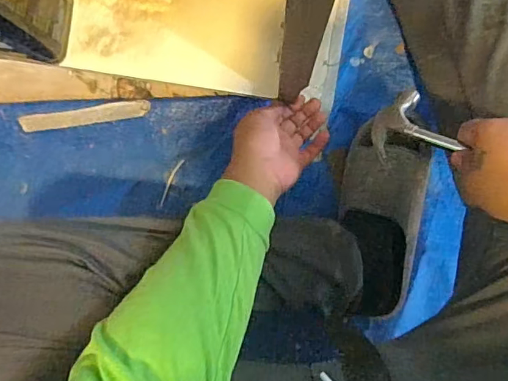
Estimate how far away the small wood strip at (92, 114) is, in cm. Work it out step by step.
Edge pixels: (19, 126), (151, 106)
True span ≈ 17.8 cm
Span in pixels = √((151 - 19)² + (126 - 106)²) = 134 px
Focal length ≈ 480 px
Distance from the camera = focal length × true span / span in pixels = 480 × 17.8 / 134 = 63.8 cm
